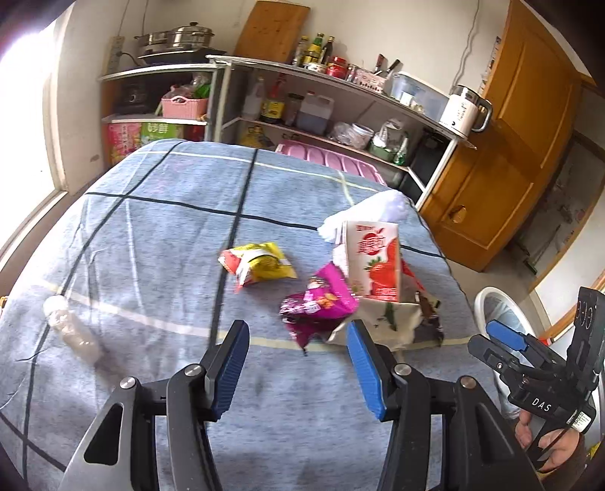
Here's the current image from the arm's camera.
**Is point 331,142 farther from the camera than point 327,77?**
Yes

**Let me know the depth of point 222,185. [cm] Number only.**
30.7

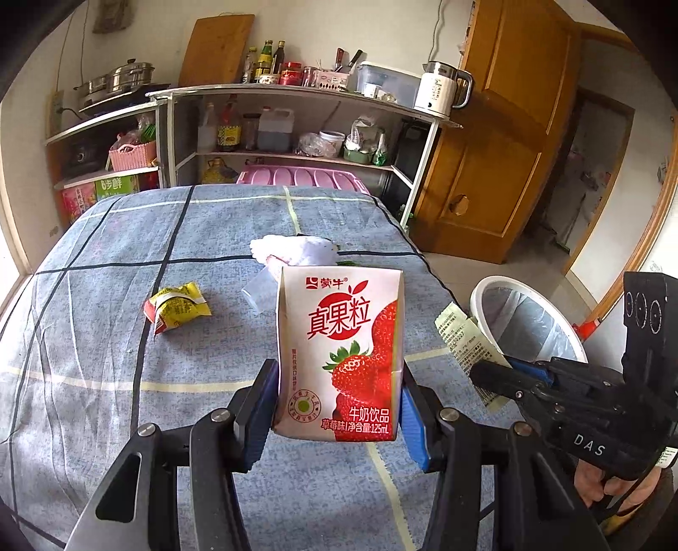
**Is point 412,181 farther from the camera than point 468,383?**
Yes

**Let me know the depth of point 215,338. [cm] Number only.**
19.9

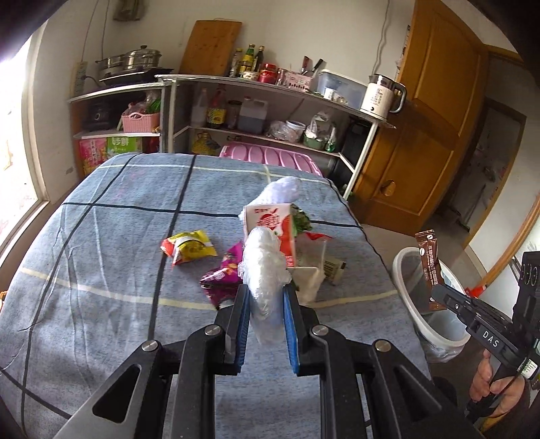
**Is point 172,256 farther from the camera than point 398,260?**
No

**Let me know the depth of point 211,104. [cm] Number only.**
100.4

